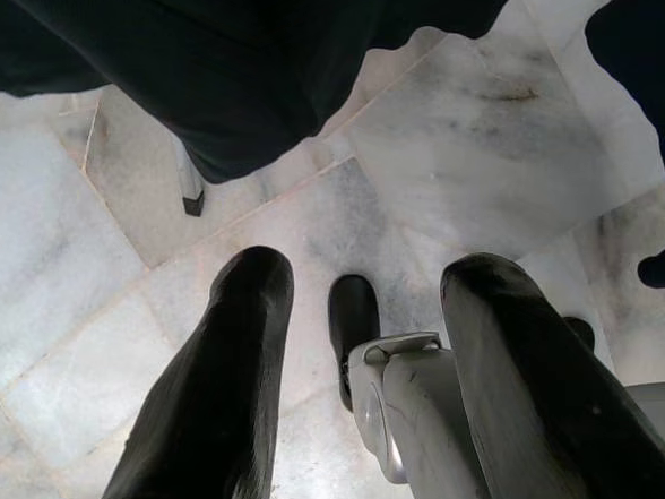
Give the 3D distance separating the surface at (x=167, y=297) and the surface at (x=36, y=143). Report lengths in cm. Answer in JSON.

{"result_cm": 28.3}

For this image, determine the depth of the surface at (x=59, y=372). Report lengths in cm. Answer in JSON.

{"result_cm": 65.0}

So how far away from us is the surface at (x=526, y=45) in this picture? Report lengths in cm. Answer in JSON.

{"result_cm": 66.1}

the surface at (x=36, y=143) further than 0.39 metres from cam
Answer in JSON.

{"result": true}

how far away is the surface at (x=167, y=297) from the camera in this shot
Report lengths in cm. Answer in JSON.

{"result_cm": 65.2}

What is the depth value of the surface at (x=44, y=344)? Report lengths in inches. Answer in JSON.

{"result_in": 25.6}

